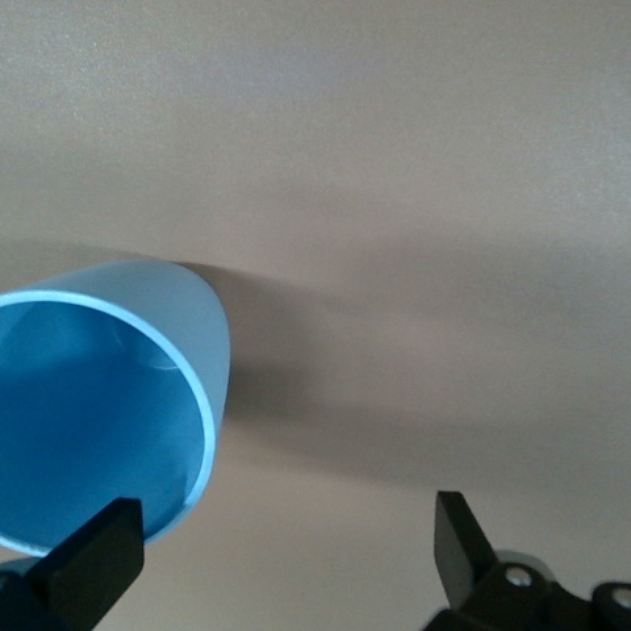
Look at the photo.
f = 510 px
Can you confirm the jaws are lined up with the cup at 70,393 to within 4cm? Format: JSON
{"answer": false}
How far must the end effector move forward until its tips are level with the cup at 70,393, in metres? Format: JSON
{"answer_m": 0.034}
